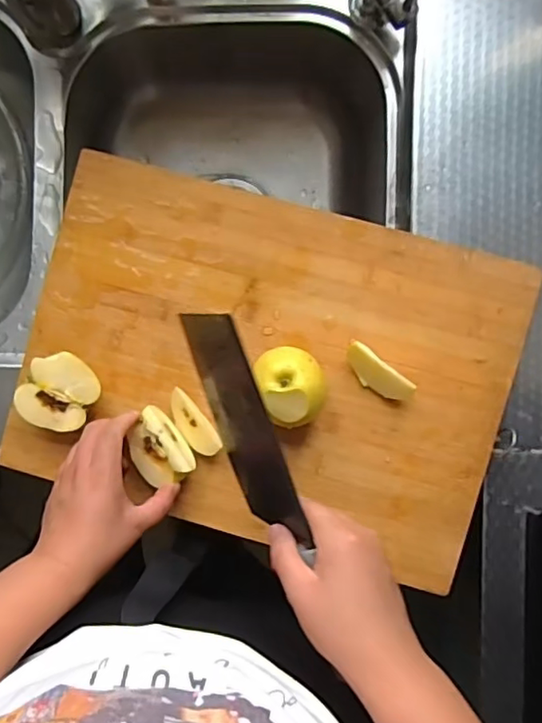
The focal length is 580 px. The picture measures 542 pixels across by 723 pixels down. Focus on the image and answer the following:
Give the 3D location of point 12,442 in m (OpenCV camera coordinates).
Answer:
(-0.237, 0.074, 0.503)

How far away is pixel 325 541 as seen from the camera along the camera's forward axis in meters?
0.367

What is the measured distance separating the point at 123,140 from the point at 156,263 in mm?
220

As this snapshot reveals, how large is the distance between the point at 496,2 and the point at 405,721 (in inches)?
22.75

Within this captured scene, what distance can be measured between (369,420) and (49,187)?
37.0cm

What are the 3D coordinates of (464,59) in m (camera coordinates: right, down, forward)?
(0.167, -0.267, 0.552)

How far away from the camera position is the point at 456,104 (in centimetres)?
55.1

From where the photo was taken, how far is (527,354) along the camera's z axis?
547 millimetres

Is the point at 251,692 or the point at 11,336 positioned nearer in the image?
the point at 251,692

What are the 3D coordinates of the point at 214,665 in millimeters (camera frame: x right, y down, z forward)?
(-33, 166, 313)

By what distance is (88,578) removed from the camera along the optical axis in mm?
408

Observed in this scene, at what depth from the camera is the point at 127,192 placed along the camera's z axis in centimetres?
51.2

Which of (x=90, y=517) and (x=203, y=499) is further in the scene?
(x=203, y=499)

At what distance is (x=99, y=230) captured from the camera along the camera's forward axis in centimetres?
50.9

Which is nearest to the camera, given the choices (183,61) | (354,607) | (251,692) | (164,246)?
(251,692)

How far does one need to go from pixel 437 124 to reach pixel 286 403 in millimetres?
291

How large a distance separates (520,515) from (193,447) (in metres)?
0.294

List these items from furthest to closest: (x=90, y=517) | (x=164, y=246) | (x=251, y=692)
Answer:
(x=164, y=246), (x=90, y=517), (x=251, y=692)

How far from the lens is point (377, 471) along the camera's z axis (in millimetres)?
524

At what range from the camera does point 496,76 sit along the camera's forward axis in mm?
553

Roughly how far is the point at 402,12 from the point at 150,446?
426 millimetres

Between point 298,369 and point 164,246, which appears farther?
point 164,246

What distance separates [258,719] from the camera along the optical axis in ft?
0.897
